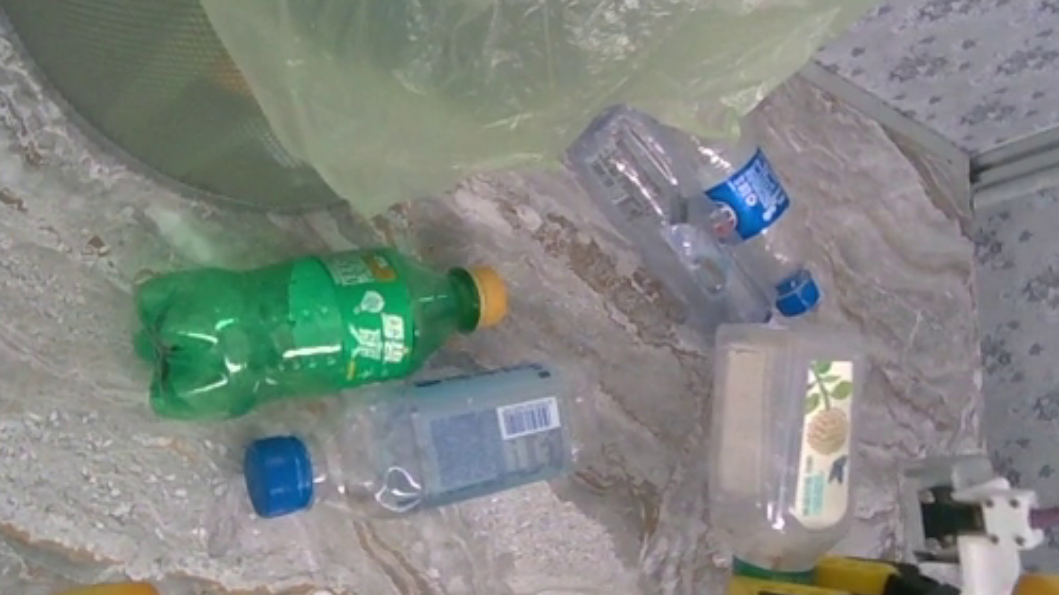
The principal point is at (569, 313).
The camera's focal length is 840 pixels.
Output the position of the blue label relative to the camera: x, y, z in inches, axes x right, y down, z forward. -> (4.5, -2.9, 20.3)
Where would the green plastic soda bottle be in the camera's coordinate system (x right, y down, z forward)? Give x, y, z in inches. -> (-4.3, 0.4, 13.0)
